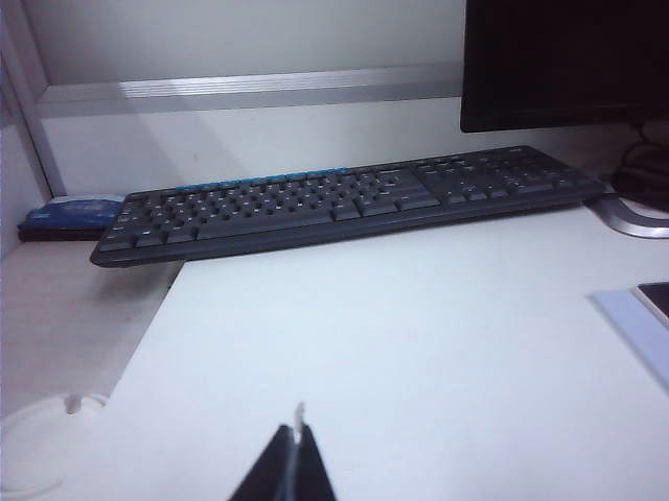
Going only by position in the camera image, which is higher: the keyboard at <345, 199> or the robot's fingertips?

the keyboard at <345, 199>

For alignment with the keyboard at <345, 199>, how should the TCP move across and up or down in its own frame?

right by 0.008m, down by 0.087m

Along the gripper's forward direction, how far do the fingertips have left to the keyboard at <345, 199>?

0.332m

